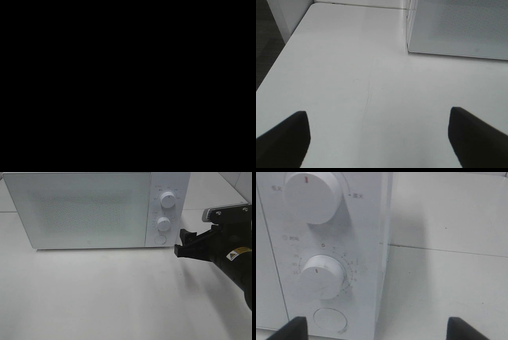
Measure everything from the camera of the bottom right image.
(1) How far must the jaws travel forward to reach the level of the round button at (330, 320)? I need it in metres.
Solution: 0.124 m
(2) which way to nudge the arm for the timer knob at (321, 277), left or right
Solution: Left
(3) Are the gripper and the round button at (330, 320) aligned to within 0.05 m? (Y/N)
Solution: N
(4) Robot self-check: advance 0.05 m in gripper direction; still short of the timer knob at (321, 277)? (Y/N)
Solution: Y
